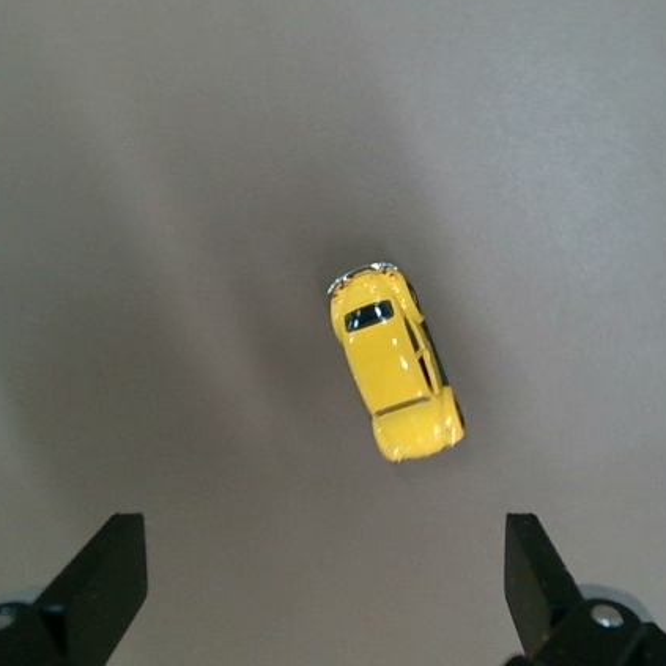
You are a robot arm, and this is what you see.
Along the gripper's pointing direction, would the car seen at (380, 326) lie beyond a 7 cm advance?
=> Yes.
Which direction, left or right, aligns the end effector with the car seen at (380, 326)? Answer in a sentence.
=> From the hand's current position, the car seen at (380, 326) is to the right.
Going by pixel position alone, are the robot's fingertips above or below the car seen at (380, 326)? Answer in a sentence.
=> In the shot, the robot's fingertips are below the car seen at (380, 326).
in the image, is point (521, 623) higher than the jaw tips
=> No.
